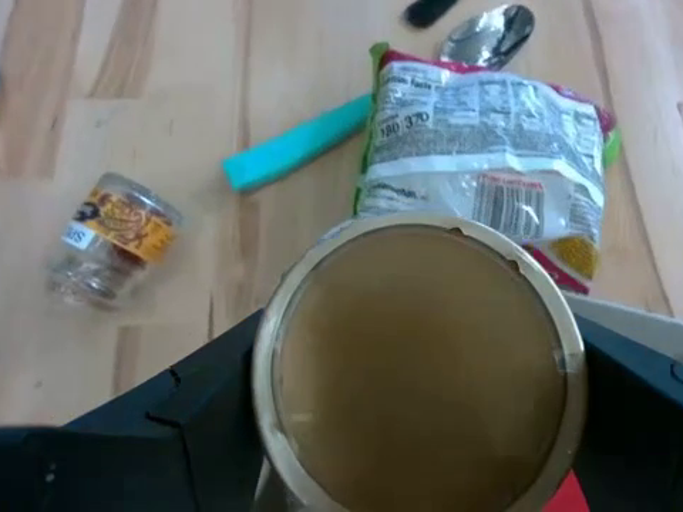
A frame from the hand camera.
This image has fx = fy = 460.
Operator: Distance of the spot at pixel (x=475, y=276) from the lens? A rough figure will do. Reply in plain English.
Robot: 83 mm or so.
Operator: Work out how far the spot at pixel (x=340, y=29) is from the camera's viewpoint. A rough figure will do. Reply in plain English.
Robot: Depth: 278 mm.
Operator: Say the depth of the spot at pixel (x=13, y=322). A rough figure will do. Reply in plain English.
Robot: Looks like 233 mm.
Operator: Give the depth of the spot at pixel (x=322, y=101) relative to the camera. A rough figure will do. Reply in plain English.
Robot: It's roughly 264 mm from the lens.
Operator: Estimate the camera's range to the spot at pixel (x=179, y=326). A rough figure will do. Reply in plain English.
Robot: I'd say 229 mm.
Operator: How much is the distance from the spot at pixel (x=672, y=253) to the spot at pixel (x=22, y=336)? A rough figure will do. Reply in plain English.
Robot: Looks like 329 mm.
Operator: At what distance from the camera does the spot at pixel (x=672, y=253) appear? A rough figure will do. Reply in plain English.
Robot: Around 232 mm.
Operator: What distance is there between the spot at pixel (x=340, y=29) and the spot at pixel (x=322, y=101)? A rough figure will do. Reply in plain English.
Robot: Close to 52 mm.
